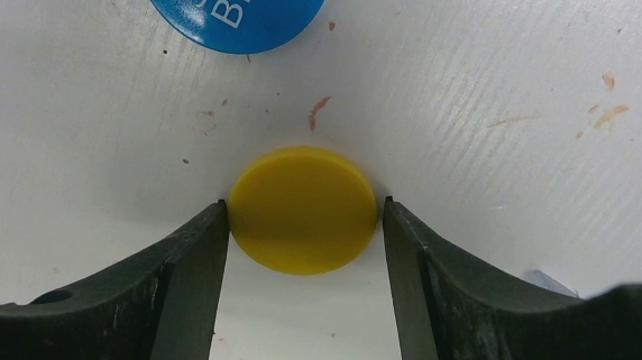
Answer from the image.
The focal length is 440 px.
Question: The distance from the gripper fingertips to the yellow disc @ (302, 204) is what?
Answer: 0.009 meters

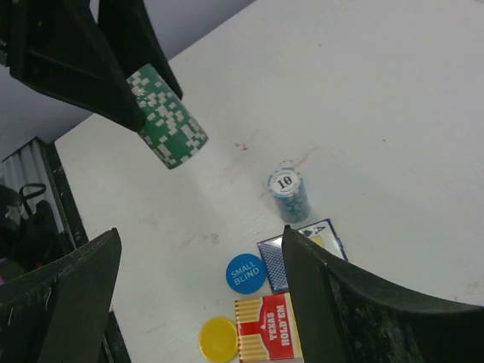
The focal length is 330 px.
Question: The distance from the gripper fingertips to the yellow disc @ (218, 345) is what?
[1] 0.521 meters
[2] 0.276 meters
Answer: 2

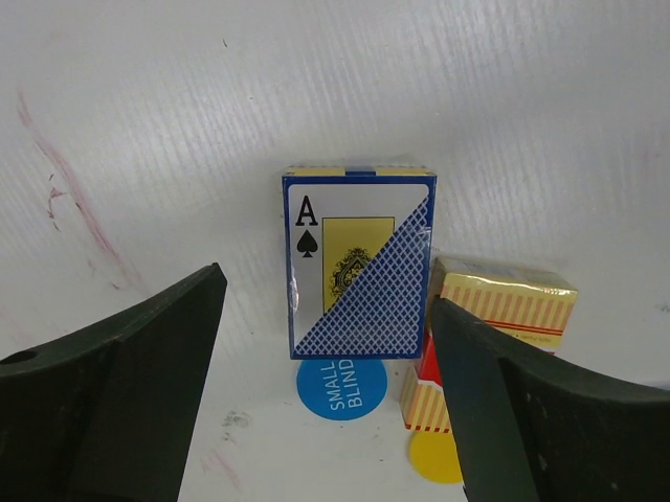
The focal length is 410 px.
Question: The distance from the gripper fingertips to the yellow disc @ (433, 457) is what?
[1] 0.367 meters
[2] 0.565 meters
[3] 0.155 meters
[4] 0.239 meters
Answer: 3

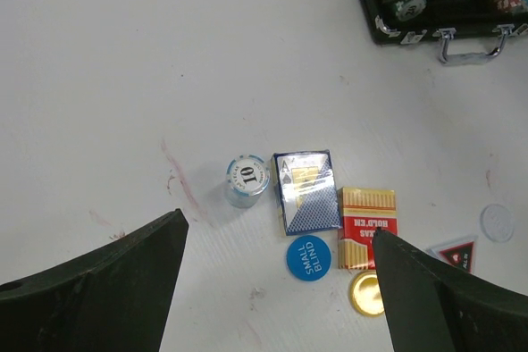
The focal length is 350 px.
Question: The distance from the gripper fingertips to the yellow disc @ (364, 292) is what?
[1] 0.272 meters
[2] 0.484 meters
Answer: 1

